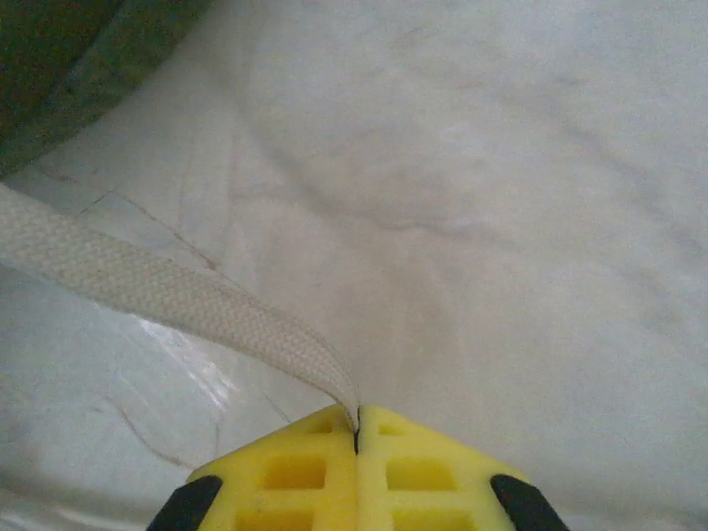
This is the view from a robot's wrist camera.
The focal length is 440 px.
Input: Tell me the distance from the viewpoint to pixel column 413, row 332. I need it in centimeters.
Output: Around 10.2 centimeters.
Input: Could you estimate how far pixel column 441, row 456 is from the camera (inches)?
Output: Maybe 2.8 inches.
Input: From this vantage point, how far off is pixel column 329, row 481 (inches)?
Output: I'd say 2.5 inches.
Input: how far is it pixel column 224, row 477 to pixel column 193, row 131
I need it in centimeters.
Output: Straight line: 6.7 centimeters.
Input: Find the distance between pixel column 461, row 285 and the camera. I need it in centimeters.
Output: 9.9 centimeters, roughly.
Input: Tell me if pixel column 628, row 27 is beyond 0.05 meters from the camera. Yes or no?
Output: yes
